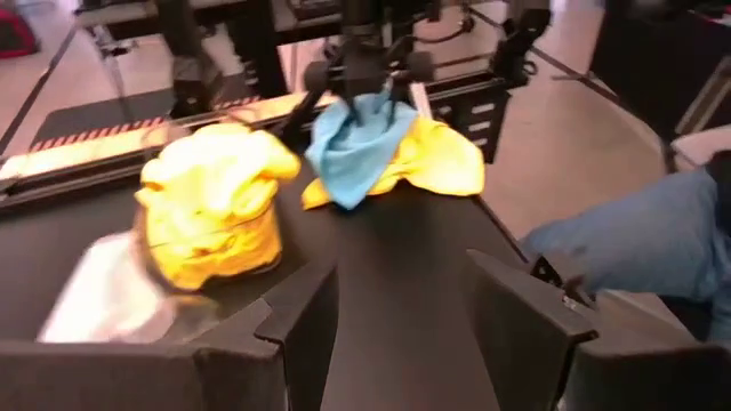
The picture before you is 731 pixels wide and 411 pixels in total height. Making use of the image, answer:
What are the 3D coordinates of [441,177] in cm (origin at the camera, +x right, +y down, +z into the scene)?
(11.0, -4.8, 56.0)

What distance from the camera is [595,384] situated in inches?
2.11

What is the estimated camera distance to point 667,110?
1.799 meters

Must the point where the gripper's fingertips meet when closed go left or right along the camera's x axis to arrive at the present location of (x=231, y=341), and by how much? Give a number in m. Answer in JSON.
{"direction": "left", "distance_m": 0.032}

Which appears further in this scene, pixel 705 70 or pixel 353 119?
pixel 705 70

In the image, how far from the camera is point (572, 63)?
248.4 centimetres

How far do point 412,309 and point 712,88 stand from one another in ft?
5.876

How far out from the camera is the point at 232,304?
451 mm

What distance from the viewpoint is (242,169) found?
0.416 metres

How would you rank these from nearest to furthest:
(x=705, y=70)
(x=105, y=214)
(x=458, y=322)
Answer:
1. (x=458, y=322)
2. (x=105, y=214)
3. (x=705, y=70)

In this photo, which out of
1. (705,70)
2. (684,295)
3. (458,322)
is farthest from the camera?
(705,70)

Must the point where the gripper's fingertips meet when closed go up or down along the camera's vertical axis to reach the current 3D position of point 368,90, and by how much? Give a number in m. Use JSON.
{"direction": "up", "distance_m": 0.168}

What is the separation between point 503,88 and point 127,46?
0.893 metres

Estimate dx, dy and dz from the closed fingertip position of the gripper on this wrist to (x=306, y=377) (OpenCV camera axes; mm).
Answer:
(-22, 14, -38)

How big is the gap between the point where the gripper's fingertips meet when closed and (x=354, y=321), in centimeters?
33.3

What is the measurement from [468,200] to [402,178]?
10.9cm

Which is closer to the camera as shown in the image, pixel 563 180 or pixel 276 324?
pixel 276 324

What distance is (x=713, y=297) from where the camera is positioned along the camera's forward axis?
0.694 meters

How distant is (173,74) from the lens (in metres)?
0.546

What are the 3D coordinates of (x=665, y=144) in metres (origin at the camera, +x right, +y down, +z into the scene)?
(1.480, -0.324, 1.825)

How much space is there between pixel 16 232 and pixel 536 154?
1.912 m

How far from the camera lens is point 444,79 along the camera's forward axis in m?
0.764

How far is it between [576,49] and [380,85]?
9.116ft

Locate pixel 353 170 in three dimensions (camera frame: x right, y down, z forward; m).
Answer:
(-0.022, -0.056, 0.537)

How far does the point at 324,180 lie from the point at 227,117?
8.18 inches

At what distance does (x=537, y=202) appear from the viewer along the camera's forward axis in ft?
5.318
